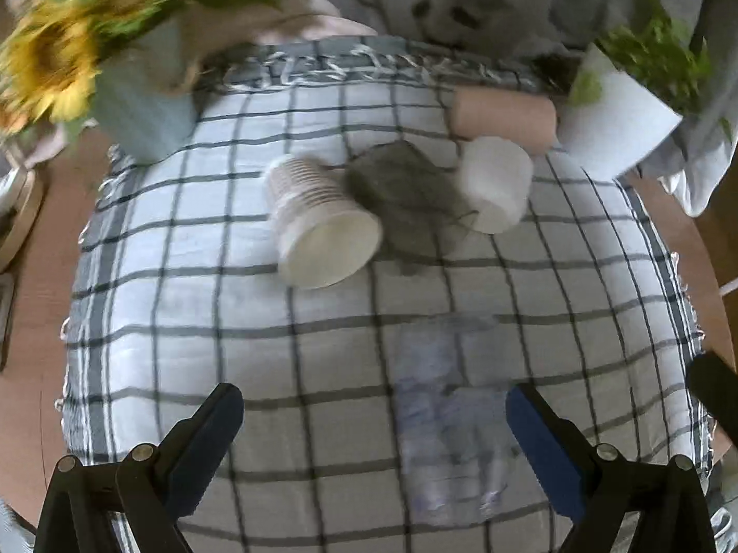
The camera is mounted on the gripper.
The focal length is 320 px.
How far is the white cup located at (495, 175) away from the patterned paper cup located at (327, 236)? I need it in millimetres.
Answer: 139 mm
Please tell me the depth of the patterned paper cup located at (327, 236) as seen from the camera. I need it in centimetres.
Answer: 19.7 cm
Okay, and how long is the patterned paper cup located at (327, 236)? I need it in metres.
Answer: 0.092 m
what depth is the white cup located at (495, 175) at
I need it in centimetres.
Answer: 22.4 cm
